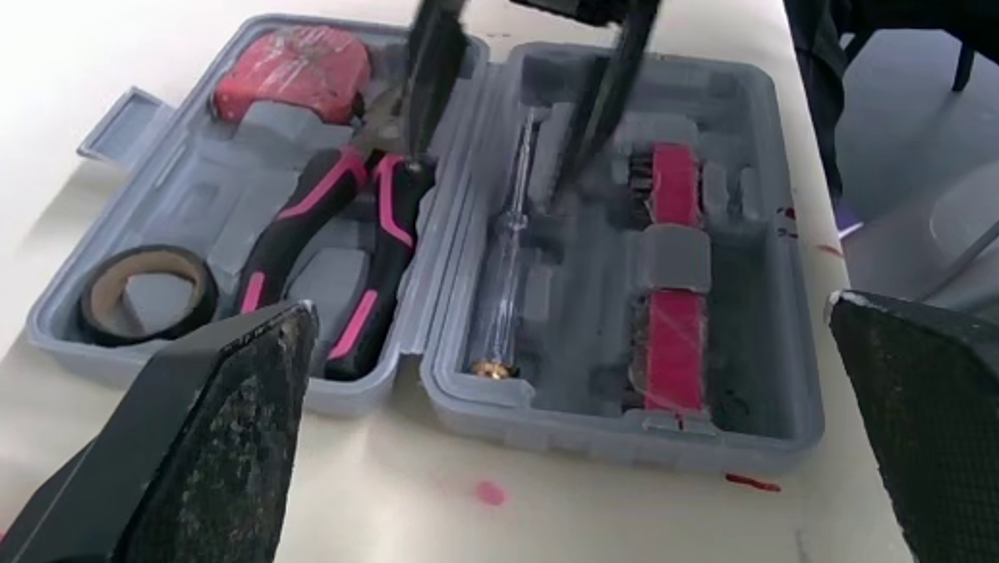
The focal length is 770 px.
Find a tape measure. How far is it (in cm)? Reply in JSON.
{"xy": [290, 74], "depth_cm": 31.4}
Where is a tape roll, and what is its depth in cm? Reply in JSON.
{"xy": [138, 329], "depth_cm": 22.8}
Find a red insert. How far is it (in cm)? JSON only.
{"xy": [675, 351], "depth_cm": 23.2}
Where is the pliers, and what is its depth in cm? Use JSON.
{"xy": [395, 223], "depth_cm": 26.0}
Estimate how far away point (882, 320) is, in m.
0.090
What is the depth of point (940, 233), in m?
0.391
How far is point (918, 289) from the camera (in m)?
0.400
